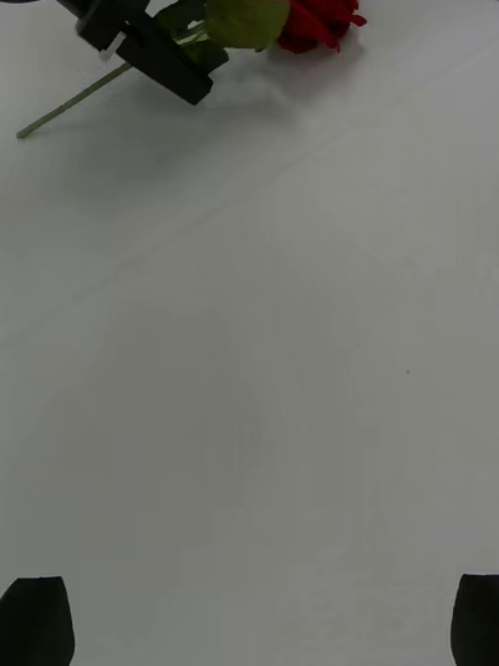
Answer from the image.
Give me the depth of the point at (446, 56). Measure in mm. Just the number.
313

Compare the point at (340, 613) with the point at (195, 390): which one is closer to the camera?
point at (340, 613)

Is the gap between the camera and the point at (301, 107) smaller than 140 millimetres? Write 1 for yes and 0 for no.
0

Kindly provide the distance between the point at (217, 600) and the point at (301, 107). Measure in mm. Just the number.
319

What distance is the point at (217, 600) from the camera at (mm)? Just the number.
267

